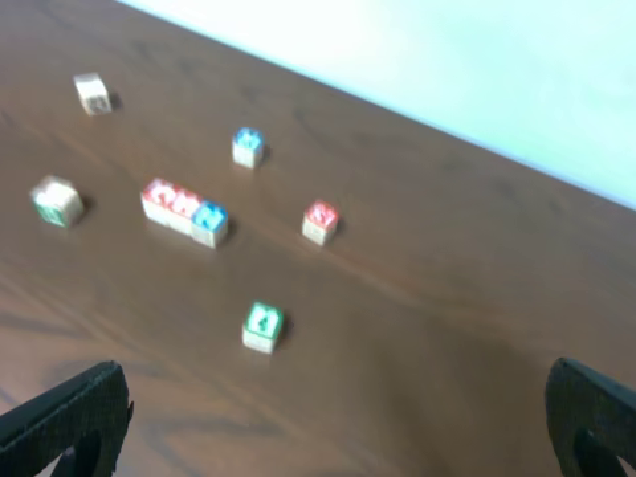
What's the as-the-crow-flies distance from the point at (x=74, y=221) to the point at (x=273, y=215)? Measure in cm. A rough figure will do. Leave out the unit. 22
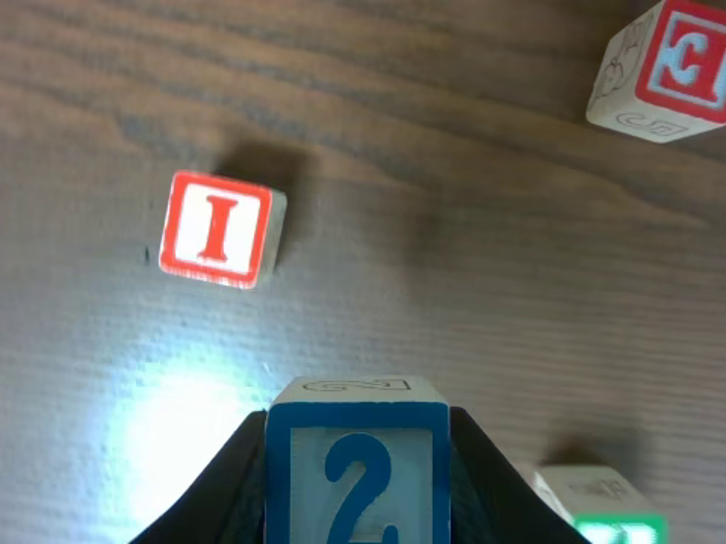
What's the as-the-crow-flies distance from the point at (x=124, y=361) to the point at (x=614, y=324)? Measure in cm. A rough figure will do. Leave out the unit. 18
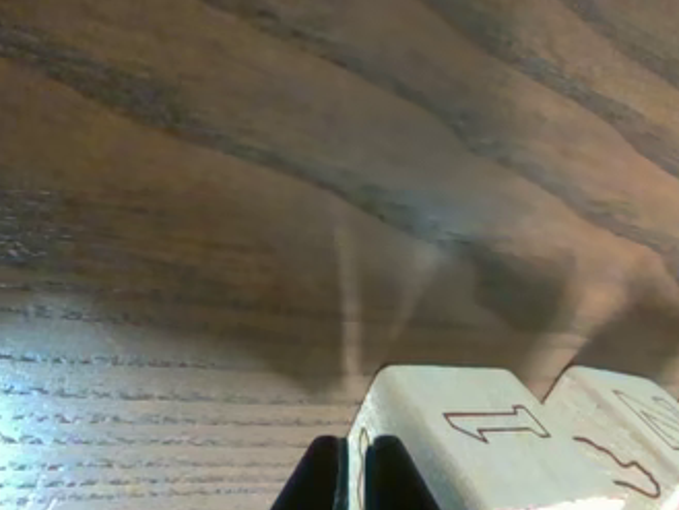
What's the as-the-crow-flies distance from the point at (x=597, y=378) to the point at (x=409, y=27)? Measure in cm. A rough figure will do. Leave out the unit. 8
